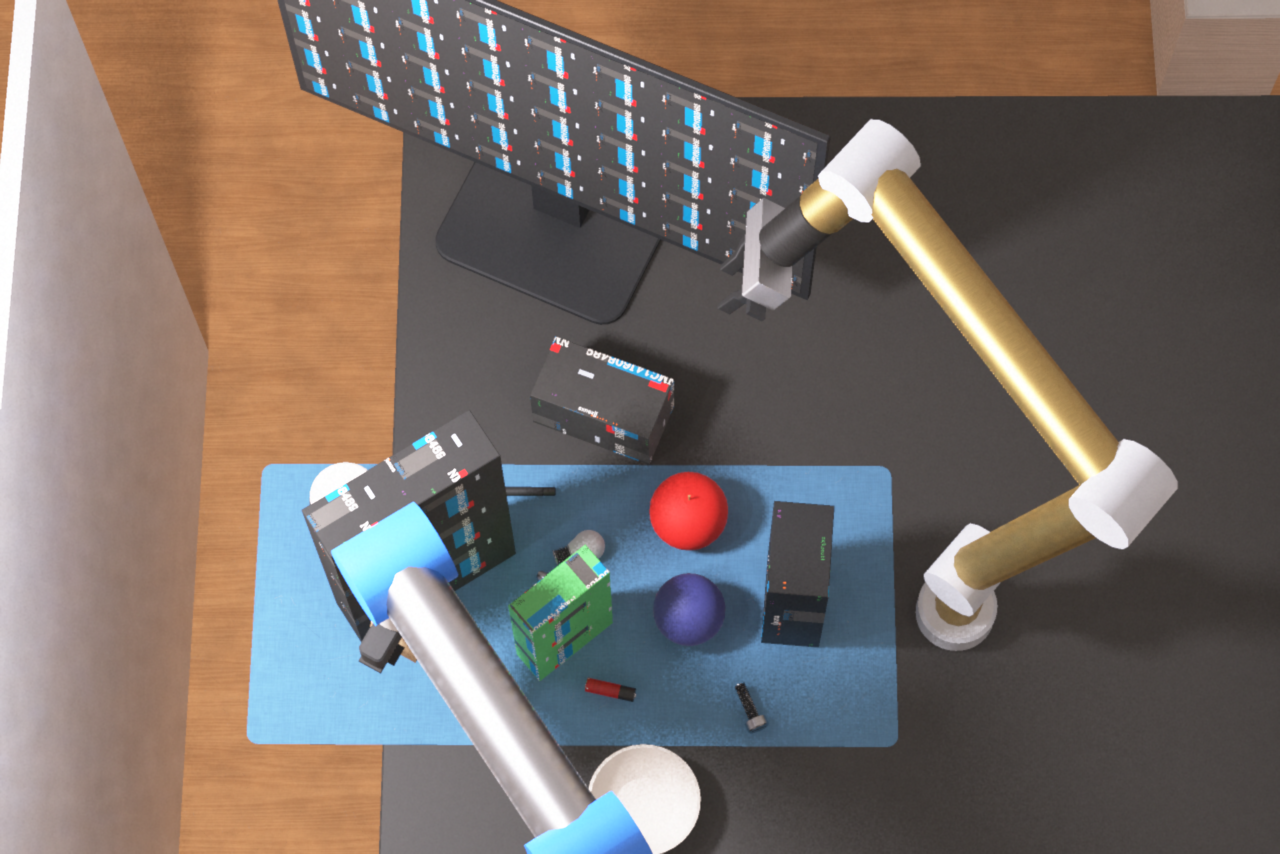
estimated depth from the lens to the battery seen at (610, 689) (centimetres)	276
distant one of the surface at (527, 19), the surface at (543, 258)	surface at (543, 258)
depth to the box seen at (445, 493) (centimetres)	255
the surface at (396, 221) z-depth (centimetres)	379
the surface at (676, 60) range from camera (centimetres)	388
